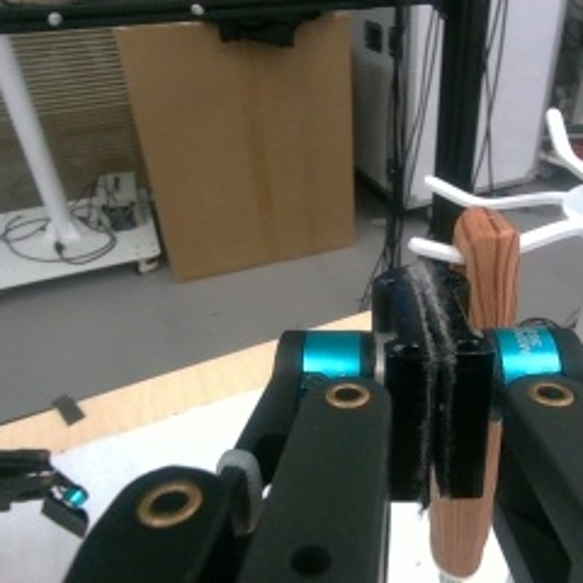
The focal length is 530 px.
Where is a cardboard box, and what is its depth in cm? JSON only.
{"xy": [241, 103], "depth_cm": 171.3}
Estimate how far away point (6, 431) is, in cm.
62.5
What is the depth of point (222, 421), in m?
0.610
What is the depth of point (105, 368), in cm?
159.1
